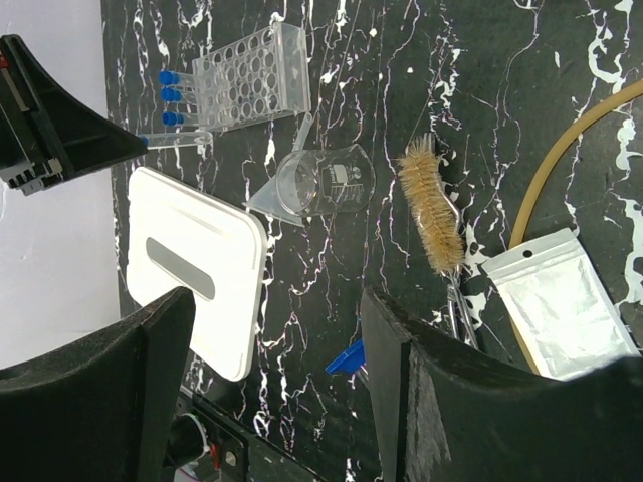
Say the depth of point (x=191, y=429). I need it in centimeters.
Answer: It's roughly 58.2 cm from the lens.
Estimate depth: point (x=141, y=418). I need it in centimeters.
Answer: Around 9.6 cm.
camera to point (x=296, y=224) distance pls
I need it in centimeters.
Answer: 44.0 cm, roughly.
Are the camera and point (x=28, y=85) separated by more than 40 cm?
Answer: nope
